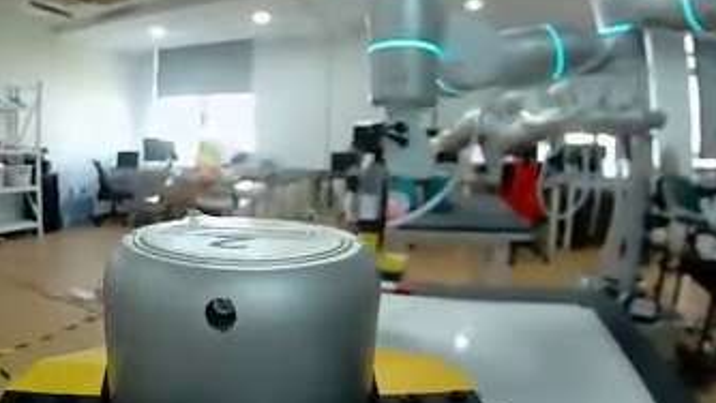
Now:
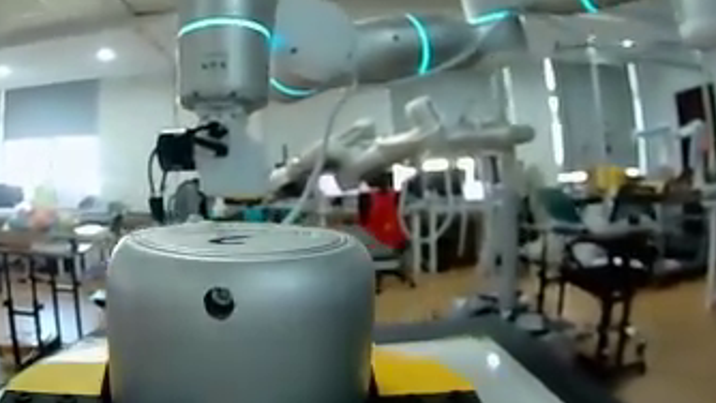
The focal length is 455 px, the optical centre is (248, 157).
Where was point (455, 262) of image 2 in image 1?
[586, 241]
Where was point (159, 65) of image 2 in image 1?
[314, 28]
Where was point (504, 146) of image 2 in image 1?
[638, 130]
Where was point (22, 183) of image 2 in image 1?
[175, 138]
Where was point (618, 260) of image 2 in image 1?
out of view
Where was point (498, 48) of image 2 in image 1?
[620, 56]
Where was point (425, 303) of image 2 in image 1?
[553, 279]
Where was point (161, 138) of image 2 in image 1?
[357, 129]
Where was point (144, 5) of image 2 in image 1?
out of view
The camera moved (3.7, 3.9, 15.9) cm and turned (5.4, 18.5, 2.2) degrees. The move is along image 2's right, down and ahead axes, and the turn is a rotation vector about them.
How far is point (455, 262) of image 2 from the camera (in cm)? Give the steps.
In image 1: (586, 241)
Lens distortion: too large to triangulate
Estimated depth: about 449.1 cm
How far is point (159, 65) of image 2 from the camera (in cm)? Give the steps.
In image 1: (314, 28)
Lens distortion: small
Without the rotation = (314, 28) rotated by (-5.4, -18.5, -2.2) degrees = (162, 73)
Parallax in y = 73 - 65 = 8 px, too small to triangulate
Estimated depth: about 513.9 cm
